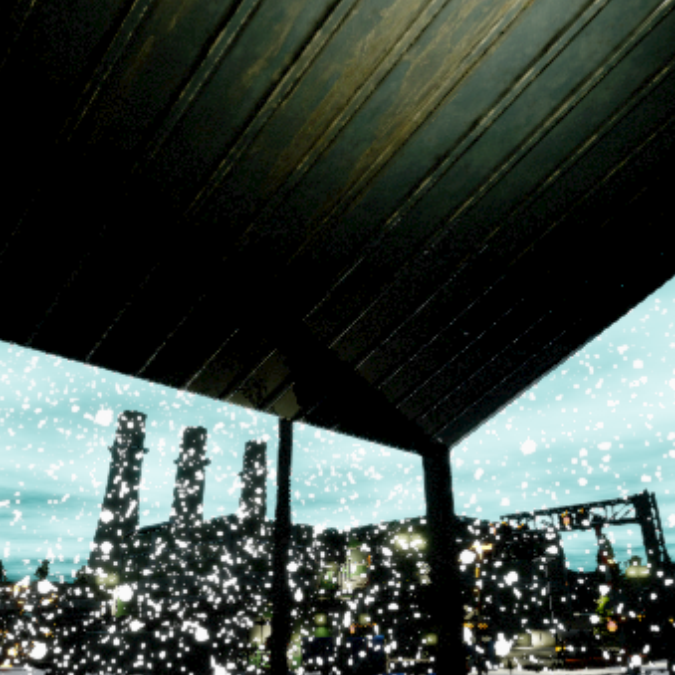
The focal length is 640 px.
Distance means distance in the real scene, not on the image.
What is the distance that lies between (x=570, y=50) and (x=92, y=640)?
57.2 meters

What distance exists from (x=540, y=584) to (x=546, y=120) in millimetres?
81303

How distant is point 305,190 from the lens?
15.6 feet

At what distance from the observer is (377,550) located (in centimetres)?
7293

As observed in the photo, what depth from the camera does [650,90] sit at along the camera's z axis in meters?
4.96

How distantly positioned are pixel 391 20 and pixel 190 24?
4.06 ft

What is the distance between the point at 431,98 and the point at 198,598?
6900 cm

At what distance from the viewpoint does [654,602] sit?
26.7 m

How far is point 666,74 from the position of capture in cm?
489

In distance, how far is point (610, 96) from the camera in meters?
4.89

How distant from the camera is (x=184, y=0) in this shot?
3608 mm

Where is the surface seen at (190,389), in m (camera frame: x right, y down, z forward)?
(-1.39, 0.50, 6.03)

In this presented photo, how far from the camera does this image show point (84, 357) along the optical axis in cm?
536

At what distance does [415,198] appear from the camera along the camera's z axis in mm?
5093

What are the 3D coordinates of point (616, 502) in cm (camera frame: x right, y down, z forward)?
(1321, 786, 3001)

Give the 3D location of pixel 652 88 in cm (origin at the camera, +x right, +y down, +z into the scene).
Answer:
(244, -192, 495)
